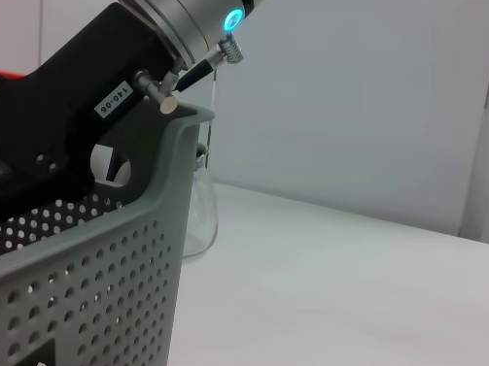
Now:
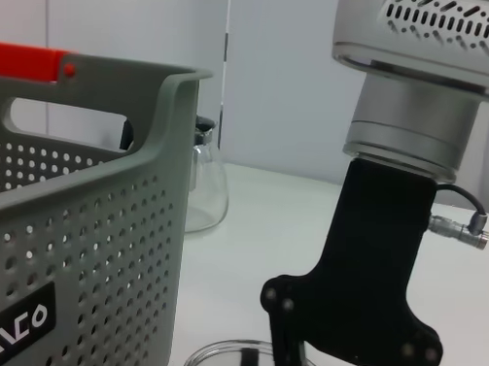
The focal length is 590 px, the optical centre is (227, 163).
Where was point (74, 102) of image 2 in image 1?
hidden
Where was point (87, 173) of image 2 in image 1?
[90, 228]
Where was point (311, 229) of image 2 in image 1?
[300, 256]
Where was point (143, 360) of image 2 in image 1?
out of view
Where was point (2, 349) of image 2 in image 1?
out of view
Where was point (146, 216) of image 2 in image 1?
[145, 261]
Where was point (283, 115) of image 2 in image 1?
[272, 136]
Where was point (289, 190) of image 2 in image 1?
[277, 213]
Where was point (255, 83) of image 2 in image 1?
[245, 103]
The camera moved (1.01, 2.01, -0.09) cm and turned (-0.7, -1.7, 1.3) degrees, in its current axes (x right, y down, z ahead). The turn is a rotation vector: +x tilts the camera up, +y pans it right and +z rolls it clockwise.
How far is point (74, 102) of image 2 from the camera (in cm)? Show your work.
In image 1: hidden, so can't triangulate
Estimated depth: about 41.3 cm
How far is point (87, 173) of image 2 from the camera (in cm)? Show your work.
In image 1: (90, 228)
Lens distortion: small
Corrected for the turn = (90, 228) rotated by (0.7, 1.7, -1.3) degrees = (110, 223)
Disparity in y = 223 - 173 = 50 px
Pixels from centre = 223 - 163 = 60 px
Depth = (focal length * move down - pixels from centre * move ahead) / disparity = (590 * 2.01 - 60 * (-0.09)) / 50 = (1185.9 - (-5.4)) / 50 = 1191.3 / 50 = 23.8 cm
